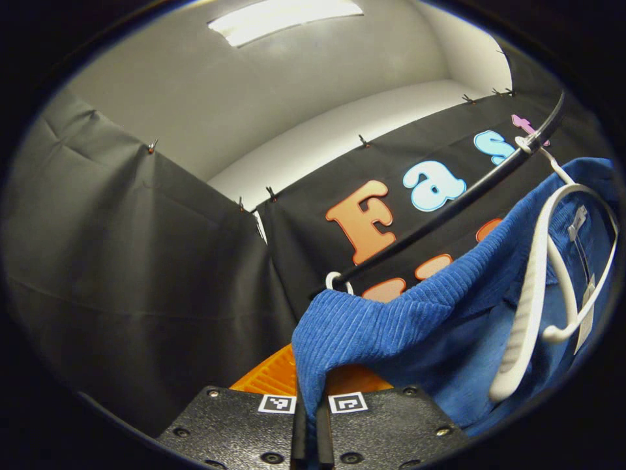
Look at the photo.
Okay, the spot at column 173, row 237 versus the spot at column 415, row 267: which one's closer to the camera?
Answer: the spot at column 173, row 237
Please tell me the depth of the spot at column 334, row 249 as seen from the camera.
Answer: 76.1cm
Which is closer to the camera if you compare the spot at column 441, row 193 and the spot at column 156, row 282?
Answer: the spot at column 156, row 282
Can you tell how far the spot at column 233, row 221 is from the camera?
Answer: 78.3cm
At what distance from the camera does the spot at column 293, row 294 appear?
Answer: 80.1cm
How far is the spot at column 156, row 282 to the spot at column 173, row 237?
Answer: 15.9cm
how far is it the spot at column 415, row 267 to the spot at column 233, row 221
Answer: 69.9cm
